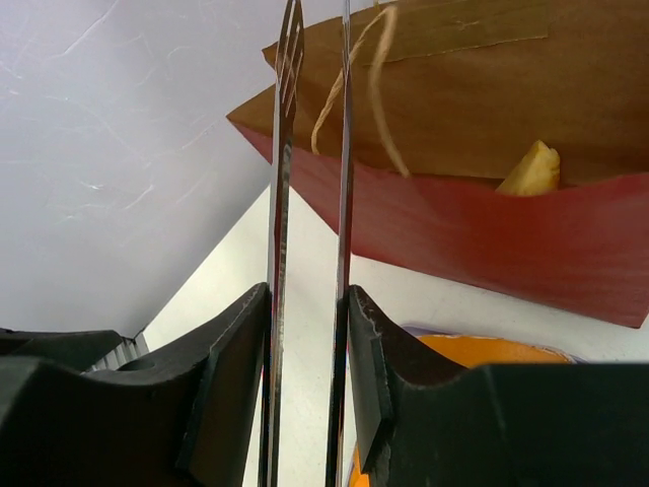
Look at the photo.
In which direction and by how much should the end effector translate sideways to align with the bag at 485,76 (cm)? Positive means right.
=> 13.4
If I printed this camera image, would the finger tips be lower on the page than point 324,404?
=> no
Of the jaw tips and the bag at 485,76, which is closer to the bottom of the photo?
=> the jaw tips
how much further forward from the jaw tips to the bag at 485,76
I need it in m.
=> 0.229
